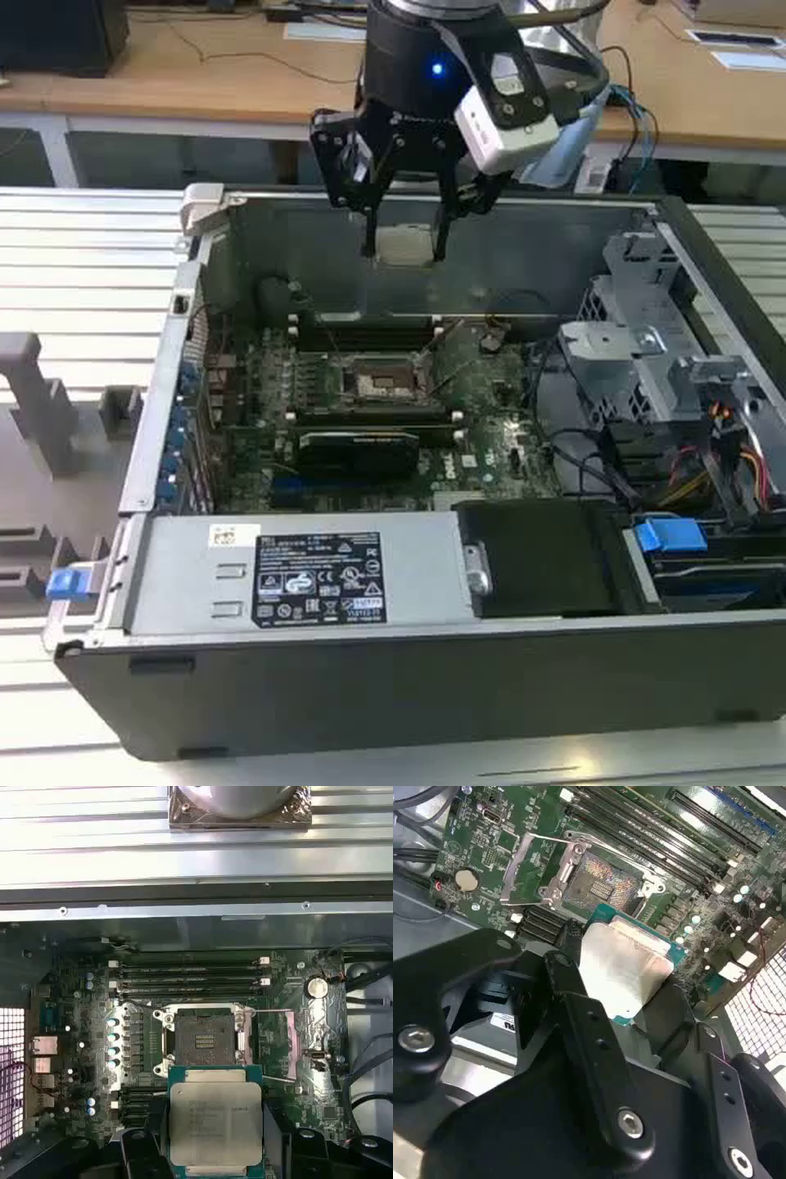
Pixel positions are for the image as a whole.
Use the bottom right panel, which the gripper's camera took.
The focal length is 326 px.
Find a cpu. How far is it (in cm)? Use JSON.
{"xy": [620, 970], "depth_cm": 14.4}
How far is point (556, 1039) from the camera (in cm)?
8.8
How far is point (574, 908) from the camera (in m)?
0.312
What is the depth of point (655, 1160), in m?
0.064
